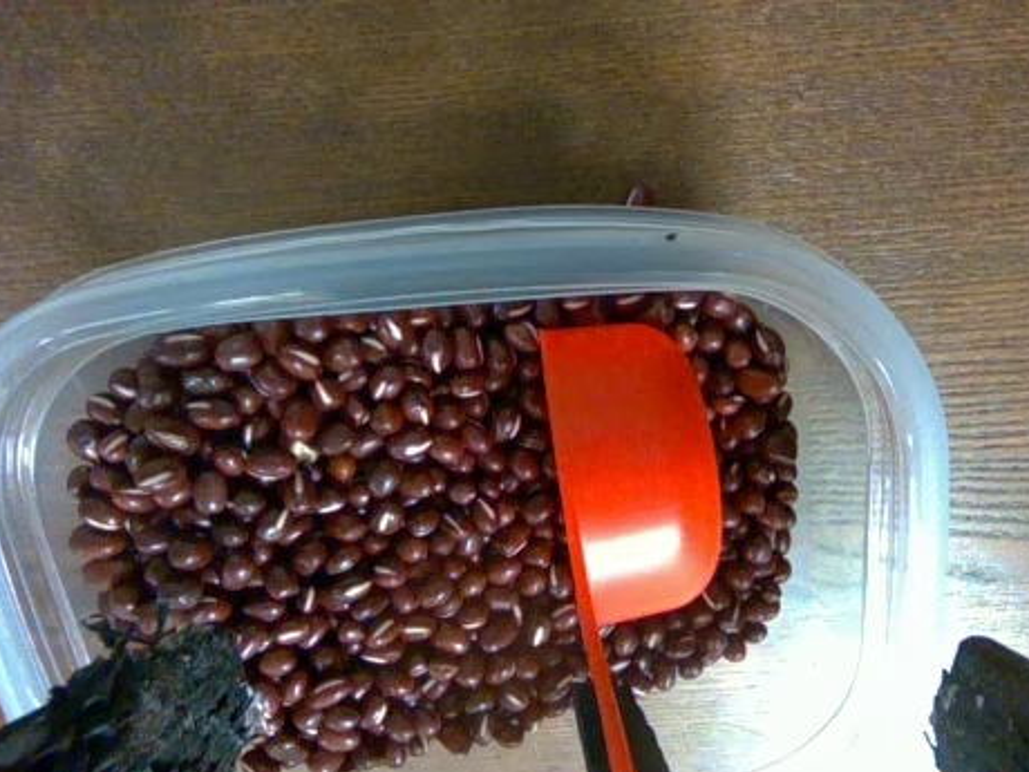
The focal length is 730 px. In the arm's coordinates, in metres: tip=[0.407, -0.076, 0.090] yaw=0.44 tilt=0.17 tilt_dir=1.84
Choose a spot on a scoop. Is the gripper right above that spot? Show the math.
Scoop: pixel (636, 459)
Spot straight below the gripper: (597, 560)
Offset right in the picture: about 0.006 m
Offset up in the picture: about 0.016 m
Picture right, in the arm's axes = (cos(yaw), sin(yaw)) = (cos(0.44), sin(0.44)) = (0.905, 0.426)
Picture up, in the arm's axes = (-sin(yaw), cos(yaw)) = (-0.426, 0.905)
Move = offset right * picture right + offset up * picture up = 0.006 * (0.905, 0.426) + 0.016 * (-0.426, 0.905) = (-0.001, 0.017) m
Target = tip + move = (0.407, -0.076) + (-0.001, 0.017) = (0.406, -0.059) m
Length of the move = sqrt((-0.001)^2 + 0.017^2) = 0.017 m
Lined up (within 0.02 m)? 0.017 < 0.02, so yes
